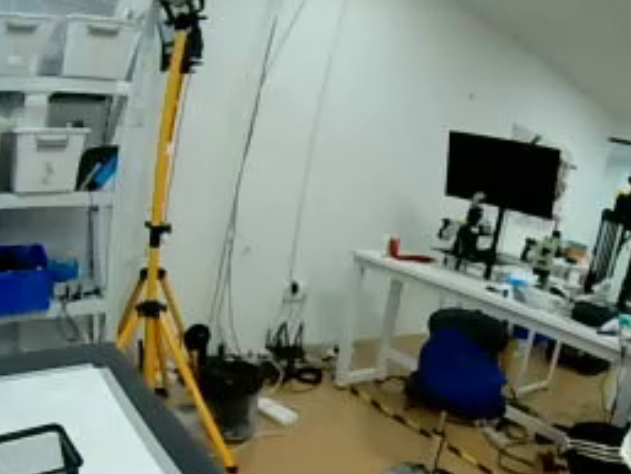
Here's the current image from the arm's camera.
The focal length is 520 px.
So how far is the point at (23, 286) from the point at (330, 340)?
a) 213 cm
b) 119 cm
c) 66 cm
a
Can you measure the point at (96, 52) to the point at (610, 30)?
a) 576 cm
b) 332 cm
b
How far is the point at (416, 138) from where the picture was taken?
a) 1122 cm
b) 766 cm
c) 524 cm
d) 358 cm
d
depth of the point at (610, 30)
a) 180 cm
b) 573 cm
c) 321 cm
c
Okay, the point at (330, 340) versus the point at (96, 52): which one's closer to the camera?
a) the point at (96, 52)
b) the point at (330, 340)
a
